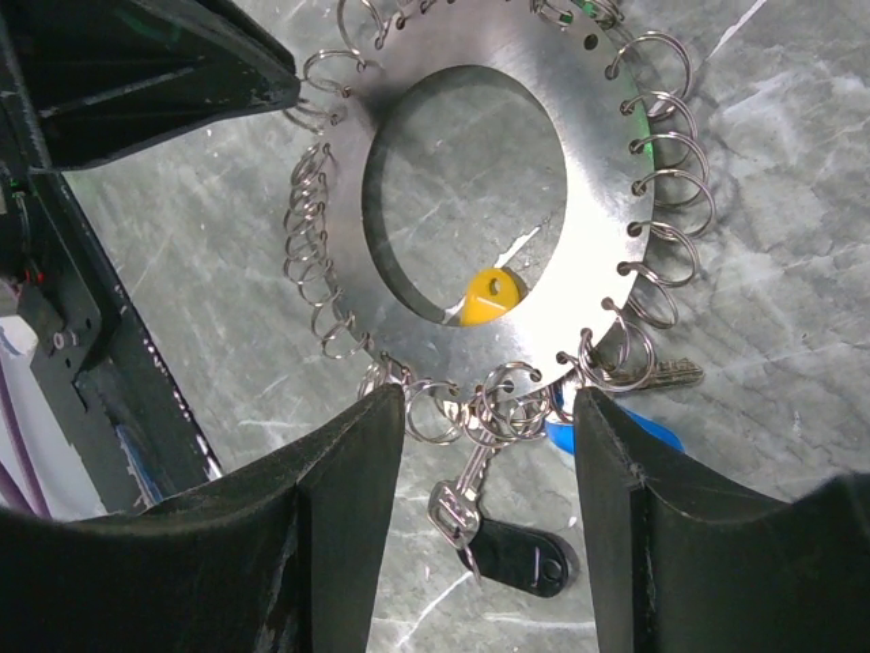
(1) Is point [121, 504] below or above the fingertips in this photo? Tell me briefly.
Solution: Point [121, 504] appears below the fingertips in the photo.
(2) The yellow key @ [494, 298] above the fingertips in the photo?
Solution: Yes.
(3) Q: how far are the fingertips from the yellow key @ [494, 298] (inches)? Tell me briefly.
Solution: About 2.3 inches.
